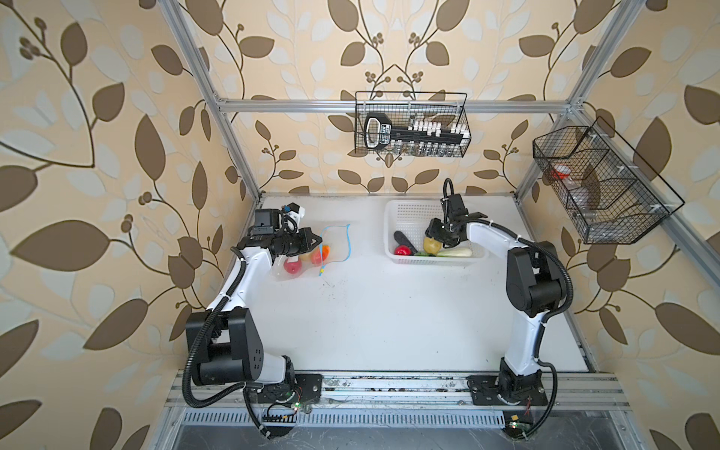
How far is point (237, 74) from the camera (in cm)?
87.5
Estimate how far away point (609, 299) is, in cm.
80.3
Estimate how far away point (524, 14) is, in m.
0.746
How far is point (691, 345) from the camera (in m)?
0.596
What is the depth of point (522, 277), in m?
0.537
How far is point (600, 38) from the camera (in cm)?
79.1
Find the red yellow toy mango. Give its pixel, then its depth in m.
(321, 252), 0.847 m
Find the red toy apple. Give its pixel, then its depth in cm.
(293, 267), 94.9 cm
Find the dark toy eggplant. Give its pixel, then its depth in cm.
(401, 239), 102.6 cm
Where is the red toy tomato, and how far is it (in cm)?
(402, 250), 97.0 cm
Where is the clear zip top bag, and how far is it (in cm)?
(335, 246), 107.0 cm
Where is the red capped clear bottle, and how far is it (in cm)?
(561, 171), 82.1 cm
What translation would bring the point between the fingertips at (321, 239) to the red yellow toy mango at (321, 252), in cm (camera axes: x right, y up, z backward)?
0.2, -4.0, 0.9
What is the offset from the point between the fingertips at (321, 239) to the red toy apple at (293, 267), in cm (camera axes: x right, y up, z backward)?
-11.2, -10.1, -9.3
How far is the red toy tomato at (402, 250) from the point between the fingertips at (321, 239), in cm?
29.4
